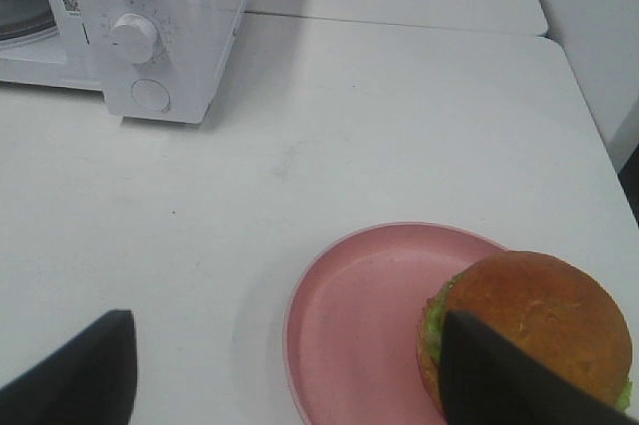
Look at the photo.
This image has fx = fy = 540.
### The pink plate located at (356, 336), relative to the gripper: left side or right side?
Confirmed: right.

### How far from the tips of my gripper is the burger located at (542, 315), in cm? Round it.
approx 22cm

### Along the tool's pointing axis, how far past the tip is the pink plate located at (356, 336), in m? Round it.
Estimated 0.23m.

